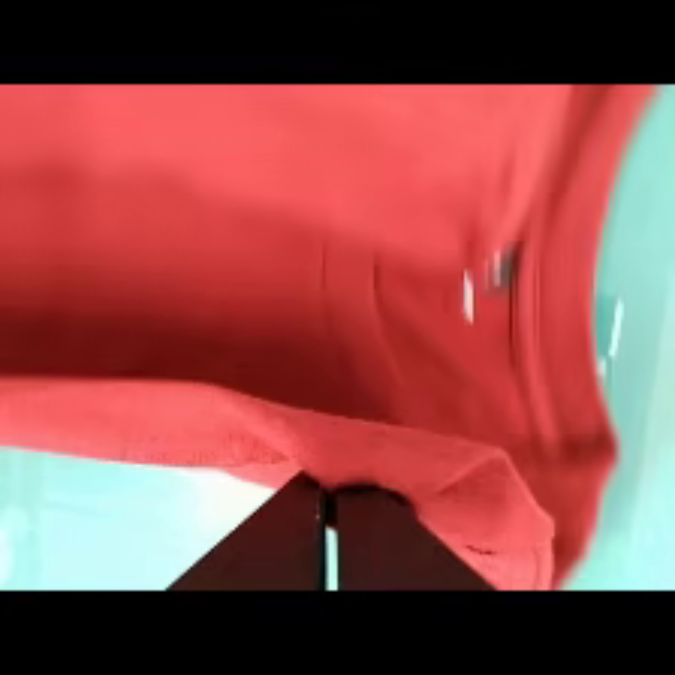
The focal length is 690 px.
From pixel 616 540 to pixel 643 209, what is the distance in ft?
0.431

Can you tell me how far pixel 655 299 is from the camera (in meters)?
0.259

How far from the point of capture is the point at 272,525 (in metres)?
0.126

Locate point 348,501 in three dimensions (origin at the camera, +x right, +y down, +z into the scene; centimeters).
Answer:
(1.1, 2.6, 14.1)

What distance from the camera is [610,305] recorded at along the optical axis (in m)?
0.260

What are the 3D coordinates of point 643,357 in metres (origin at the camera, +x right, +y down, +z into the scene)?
(0.134, -0.007, 0.264)

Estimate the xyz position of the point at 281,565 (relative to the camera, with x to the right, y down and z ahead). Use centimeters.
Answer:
(-0.2, 3.0, 11.1)

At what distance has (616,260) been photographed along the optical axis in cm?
25.6

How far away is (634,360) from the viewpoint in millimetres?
265

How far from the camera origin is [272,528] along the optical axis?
0.125m

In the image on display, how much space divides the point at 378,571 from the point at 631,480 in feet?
0.665

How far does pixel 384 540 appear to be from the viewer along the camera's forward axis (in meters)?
0.121

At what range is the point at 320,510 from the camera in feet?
0.440

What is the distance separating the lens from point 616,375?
267mm
